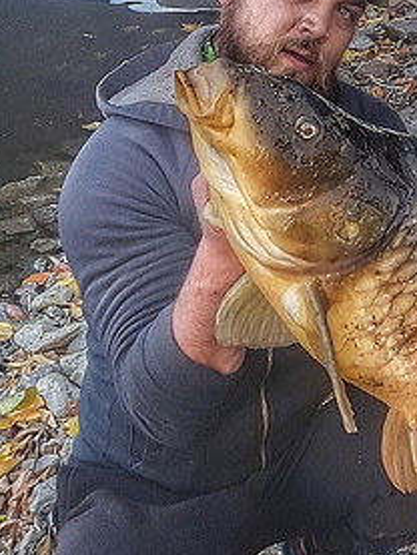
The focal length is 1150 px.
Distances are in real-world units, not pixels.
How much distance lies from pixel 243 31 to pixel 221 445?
1.10 meters

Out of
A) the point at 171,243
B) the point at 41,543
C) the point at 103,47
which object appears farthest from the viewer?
the point at 103,47

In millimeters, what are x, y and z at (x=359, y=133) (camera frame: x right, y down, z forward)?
(291, -278, 2194)

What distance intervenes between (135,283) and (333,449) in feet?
2.65

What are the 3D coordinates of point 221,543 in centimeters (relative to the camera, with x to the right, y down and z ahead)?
(4, 68, 301)

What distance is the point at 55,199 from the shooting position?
22.6 ft

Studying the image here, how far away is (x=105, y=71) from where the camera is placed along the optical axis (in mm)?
8720

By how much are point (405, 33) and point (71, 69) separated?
102 inches

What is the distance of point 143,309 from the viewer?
2.70 metres

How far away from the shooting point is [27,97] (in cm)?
825

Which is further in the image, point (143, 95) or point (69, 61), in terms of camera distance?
point (69, 61)

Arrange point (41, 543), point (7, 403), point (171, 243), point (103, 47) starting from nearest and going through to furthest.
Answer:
1. point (171, 243)
2. point (41, 543)
3. point (7, 403)
4. point (103, 47)

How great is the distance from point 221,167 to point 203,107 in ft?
0.44

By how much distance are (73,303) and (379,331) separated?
352cm

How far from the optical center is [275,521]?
3.15 metres

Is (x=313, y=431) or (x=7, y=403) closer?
(x=313, y=431)

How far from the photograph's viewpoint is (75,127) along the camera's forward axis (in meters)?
7.81

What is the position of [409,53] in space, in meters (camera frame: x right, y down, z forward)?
(1.52, -1.70, 8.59)

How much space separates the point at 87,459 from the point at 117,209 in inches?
28.4

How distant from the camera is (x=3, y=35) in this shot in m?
9.32

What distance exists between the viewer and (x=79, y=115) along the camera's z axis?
796 cm

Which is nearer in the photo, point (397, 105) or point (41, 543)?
point (41, 543)

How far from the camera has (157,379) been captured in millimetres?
2471
